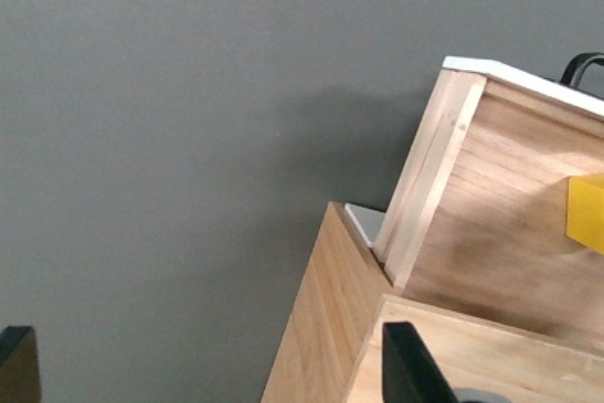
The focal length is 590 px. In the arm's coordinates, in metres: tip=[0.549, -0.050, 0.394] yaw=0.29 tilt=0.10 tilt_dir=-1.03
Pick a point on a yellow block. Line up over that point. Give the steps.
Yellow block: at (603, 200)
Spot straight below the gripper: (229, 128)
Error right in the image ≈ 0.263 m
Error up in the image ≈ -0.032 m
Image right, in the arm's axes = (cos(yaw), sin(yaw)) = (cos(0.29), sin(0.29)) = (0.958, 0.286)
Image up, in the arm's axes = (-sin(yaw), cos(yaw)) = (-0.286, 0.958)
Move = error right * image right + error up * image up = 0.263 * (0.958, 0.286) + (-0.032) * (-0.286, 0.958) = (0.261, 0.045) m
Goal = tip + move = (0.549, -0.050) + (0.261, 0.045) = (0.810, -0.005) m
Distance to move = sqrt(0.261^2 + 0.045^2) = 0.265 m
Already lined up (within 0.02 m)? 0.265 >= 0.02, so no
